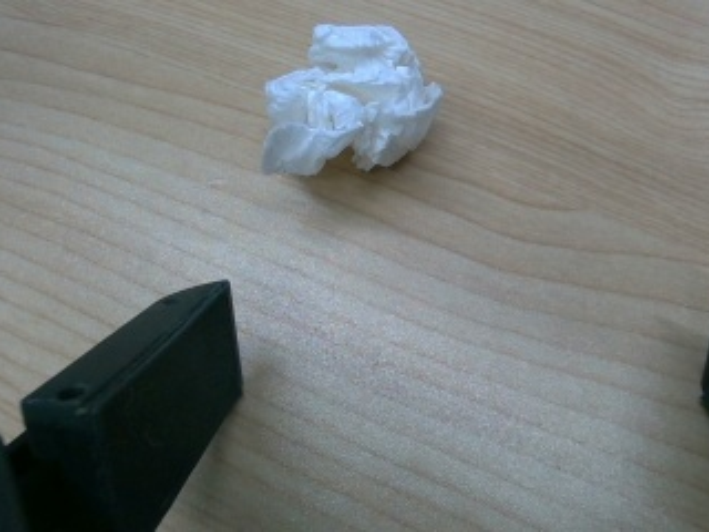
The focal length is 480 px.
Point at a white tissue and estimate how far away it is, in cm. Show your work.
Pixel: (360, 103)
Edge pixels: (269, 98), (437, 104)
Span in the image = sqrt((437 - 269)**2 + (104 - 98)**2) = 168 px
Actual span ~ 3.6 cm
Depth = focal length * actual span / span in the image = 480 * 3.6 / 168 = 10.3 cm
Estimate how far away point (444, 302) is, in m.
0.105
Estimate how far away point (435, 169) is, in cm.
12.0
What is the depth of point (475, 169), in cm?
12.0
